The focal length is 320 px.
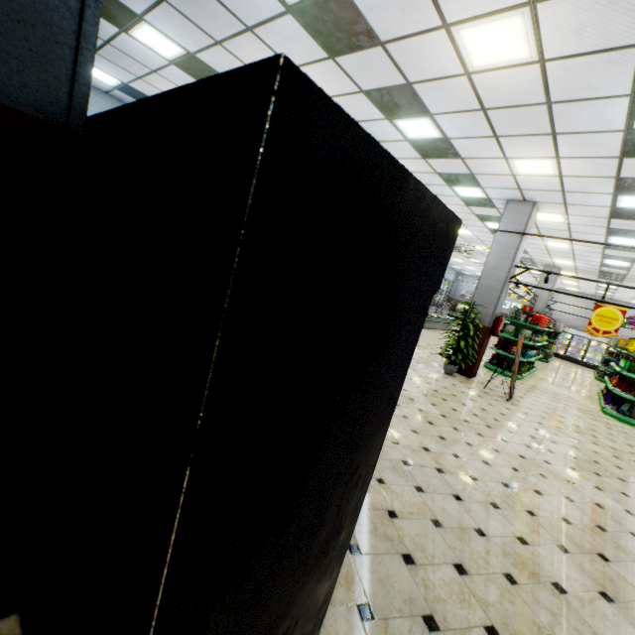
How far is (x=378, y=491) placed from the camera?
3170mm

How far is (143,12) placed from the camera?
16.3 feet

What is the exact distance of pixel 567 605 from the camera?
2457mm

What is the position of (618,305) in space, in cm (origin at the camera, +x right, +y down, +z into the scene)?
(697, -29, 735)

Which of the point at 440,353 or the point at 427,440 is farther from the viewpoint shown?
the point at 440,353

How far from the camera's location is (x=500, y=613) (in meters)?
2.24

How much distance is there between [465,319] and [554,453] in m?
3.97

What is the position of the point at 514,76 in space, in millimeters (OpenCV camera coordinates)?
(2581, -3153, 4160)

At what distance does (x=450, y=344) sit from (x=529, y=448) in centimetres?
358

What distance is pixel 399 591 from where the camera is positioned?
86.4 inches

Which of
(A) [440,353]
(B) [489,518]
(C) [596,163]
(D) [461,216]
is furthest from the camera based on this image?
(D) [461,216]

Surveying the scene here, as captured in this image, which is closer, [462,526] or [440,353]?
[462,526]

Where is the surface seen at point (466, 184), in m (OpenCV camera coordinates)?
(3.92, -3.51, 8.34)

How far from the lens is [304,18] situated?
4164 mm

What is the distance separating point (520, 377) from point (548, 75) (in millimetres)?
9508

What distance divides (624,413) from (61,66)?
13108 millimetres

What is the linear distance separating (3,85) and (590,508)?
615 cm

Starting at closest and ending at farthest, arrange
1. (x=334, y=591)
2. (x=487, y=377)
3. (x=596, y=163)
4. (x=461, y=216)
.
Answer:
(x=334, y=591) → (x=596, y=163) → (x=487, y=377) → (x=461, y=216)

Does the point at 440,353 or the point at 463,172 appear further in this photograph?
the point at 440,353

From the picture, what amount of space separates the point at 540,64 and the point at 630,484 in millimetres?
6204

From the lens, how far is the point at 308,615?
1.29 meters

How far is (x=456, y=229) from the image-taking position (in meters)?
1.17

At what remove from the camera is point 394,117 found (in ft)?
19.7
